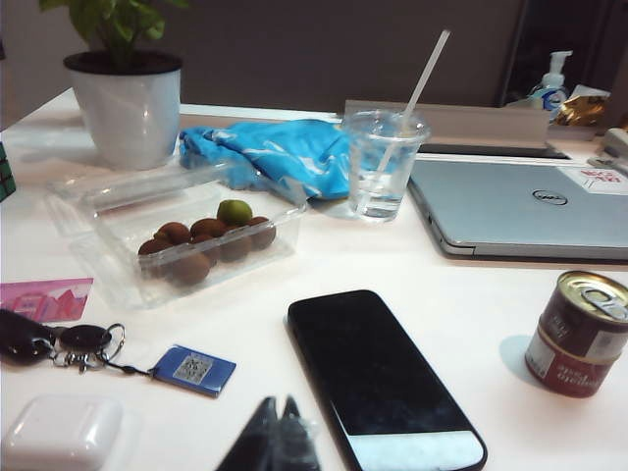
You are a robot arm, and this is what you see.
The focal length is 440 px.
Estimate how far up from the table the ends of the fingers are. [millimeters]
161
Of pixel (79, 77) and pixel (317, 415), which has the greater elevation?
pixel (79, 77)
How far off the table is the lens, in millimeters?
243
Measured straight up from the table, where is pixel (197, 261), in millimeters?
31
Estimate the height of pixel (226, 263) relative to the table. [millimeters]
17
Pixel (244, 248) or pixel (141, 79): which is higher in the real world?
pixel (141, 79)
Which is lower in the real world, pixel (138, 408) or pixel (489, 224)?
pixel (138, 408)
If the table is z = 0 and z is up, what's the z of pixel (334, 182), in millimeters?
24
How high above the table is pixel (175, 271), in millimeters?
24
